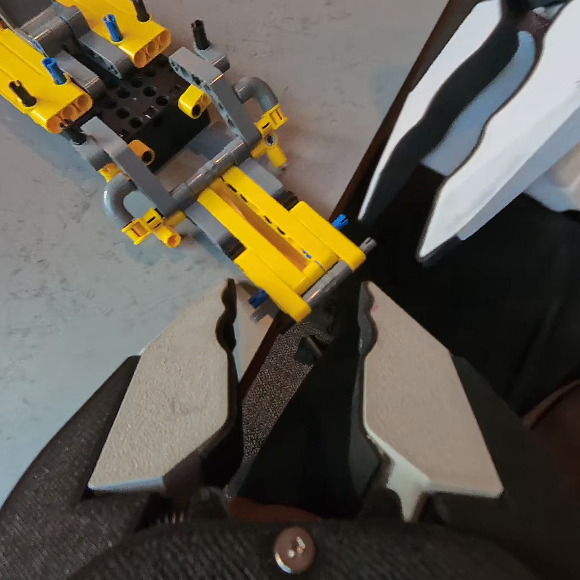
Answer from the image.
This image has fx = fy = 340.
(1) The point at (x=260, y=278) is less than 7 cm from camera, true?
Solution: No.
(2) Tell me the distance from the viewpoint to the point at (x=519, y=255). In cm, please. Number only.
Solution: 26.2
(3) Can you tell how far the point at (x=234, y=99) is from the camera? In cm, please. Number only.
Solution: 15.0
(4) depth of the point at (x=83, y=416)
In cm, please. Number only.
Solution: 7.4
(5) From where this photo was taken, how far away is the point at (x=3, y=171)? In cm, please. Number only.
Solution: 17.8
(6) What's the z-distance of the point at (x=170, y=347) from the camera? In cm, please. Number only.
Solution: 9.5
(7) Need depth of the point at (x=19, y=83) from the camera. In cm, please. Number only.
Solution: 14.1
